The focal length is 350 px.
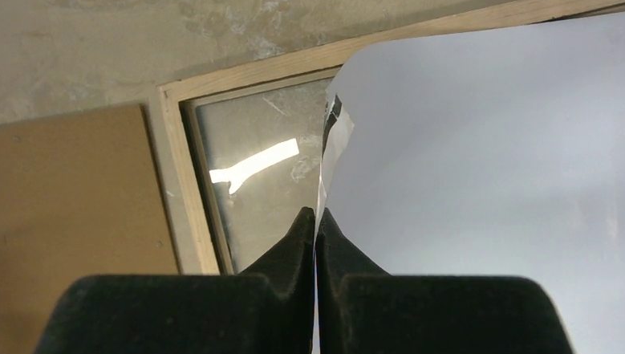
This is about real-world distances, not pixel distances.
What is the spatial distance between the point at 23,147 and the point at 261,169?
8.48 inches

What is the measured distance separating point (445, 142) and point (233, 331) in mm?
233

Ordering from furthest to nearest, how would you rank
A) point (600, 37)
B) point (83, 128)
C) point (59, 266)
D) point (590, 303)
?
point (59, 266)
point (83, 128)
point (590, 303)
point (600, 37)

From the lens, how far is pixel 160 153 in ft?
0.922

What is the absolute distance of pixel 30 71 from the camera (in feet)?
0.946

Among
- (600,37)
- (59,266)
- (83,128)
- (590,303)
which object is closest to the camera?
(600,37)

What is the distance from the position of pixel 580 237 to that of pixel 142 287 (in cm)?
28.6

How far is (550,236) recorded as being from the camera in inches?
9.37

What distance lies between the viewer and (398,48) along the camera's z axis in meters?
0.229

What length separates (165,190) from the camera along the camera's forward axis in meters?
0.286

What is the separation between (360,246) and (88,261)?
243mm

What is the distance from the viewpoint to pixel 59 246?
31.4cm

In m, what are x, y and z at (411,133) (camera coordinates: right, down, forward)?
(0.069, -0.030, 0.241)

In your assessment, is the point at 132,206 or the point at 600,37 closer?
the point at 600,37

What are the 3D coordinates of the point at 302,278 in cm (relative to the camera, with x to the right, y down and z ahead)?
(-0.2, 2.2, 7.6)

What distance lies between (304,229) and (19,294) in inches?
14.37

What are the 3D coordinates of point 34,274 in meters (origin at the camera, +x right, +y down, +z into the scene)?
(-0.260, 0.091, 0.325)

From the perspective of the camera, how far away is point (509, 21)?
0.220 metres

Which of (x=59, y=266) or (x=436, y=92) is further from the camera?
(x=59, y=266)

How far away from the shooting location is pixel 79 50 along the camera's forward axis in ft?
0.911

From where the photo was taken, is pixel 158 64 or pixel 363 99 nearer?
pixel 363 99

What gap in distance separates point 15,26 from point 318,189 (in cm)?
27.8

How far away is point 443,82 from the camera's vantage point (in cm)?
23.1
